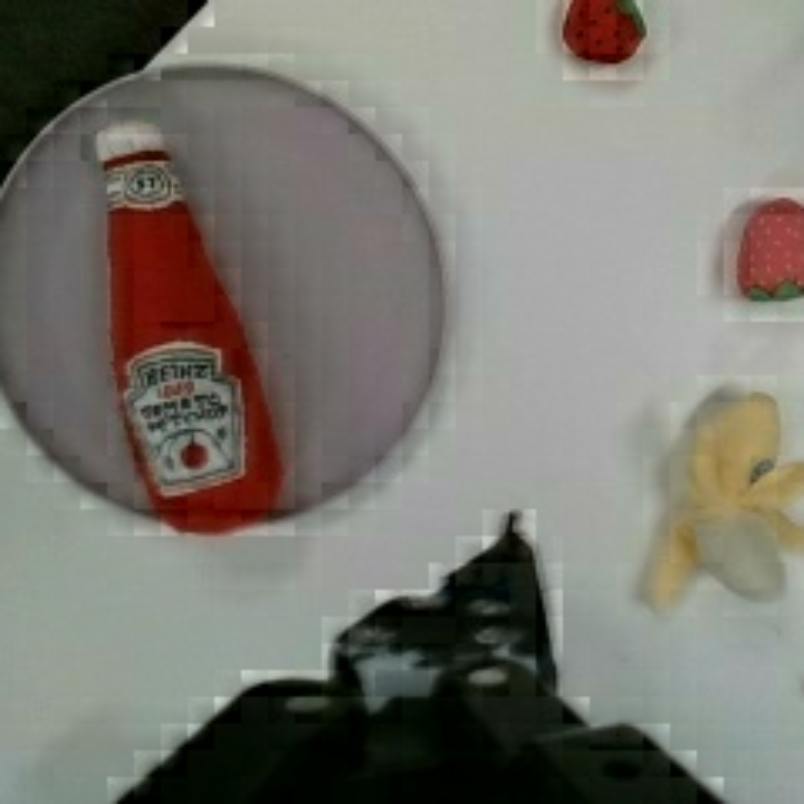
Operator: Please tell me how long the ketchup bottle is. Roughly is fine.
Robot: 9 inches
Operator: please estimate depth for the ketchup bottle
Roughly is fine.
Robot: 21 inches
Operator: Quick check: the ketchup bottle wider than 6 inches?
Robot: no
